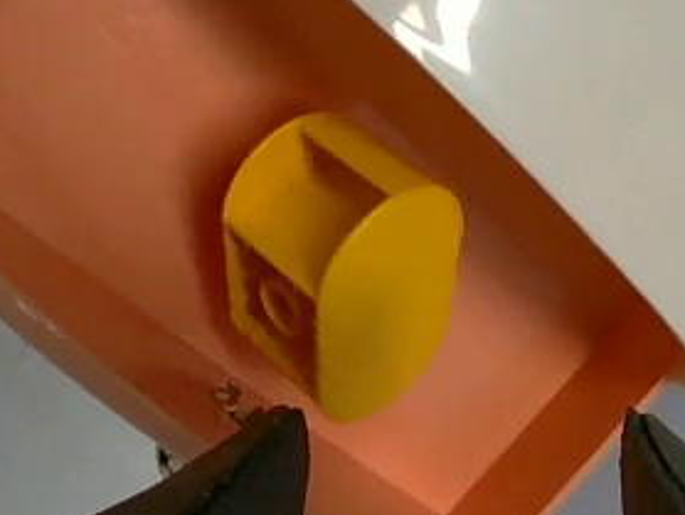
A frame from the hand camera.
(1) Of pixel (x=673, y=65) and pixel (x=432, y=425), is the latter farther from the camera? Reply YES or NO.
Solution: YES
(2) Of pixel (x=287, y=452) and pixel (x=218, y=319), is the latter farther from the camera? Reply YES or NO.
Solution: YES
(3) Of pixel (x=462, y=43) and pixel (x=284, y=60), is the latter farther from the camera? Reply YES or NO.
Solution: YES
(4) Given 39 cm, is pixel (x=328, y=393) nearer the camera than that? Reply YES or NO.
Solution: YES
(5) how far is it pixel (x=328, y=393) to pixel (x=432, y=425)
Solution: ~5.9 cm
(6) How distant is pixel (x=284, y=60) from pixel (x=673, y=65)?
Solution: ~8.9 cm
